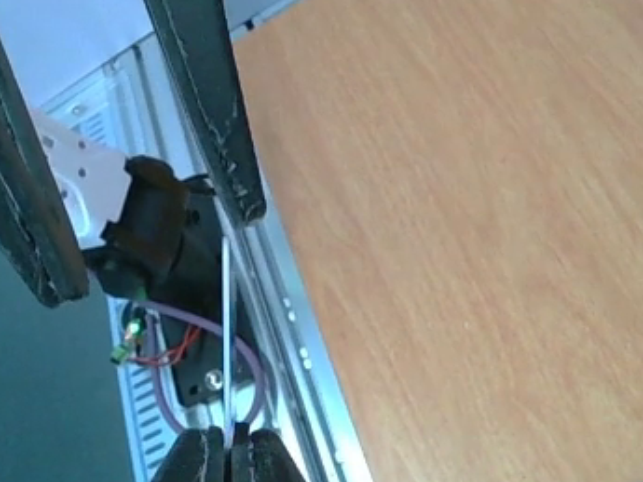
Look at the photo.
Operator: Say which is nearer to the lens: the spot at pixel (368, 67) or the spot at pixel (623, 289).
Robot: spot at pixel (623, 289)
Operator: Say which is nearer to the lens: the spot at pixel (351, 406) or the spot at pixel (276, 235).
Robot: spot at pixel (351, 406)
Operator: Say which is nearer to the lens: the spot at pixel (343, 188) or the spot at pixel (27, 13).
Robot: spot at pixel (343, 188)
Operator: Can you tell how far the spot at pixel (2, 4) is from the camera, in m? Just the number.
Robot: 0.674
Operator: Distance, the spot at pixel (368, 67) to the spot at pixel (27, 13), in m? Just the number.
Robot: 0.347
